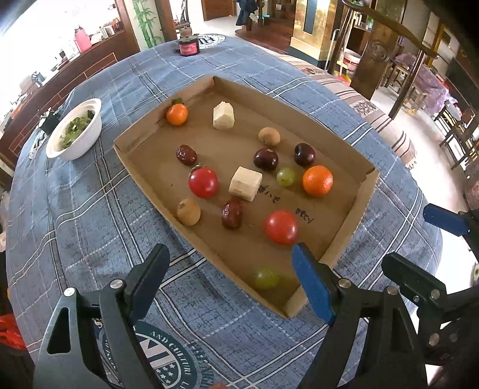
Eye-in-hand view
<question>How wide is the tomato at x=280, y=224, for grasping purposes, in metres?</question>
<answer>0.033 m</answer>
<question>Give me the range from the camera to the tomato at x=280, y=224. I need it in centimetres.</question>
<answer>It's about 16.9 cm away.</answer>
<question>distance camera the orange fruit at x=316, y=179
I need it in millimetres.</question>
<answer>It's 184 mm away.</answer>
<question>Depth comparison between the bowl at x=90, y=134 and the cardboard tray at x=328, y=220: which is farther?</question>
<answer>I think the bowl.</answer>
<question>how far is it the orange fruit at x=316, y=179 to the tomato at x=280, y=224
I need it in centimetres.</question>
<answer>Just about 6.7 cm.</answer>
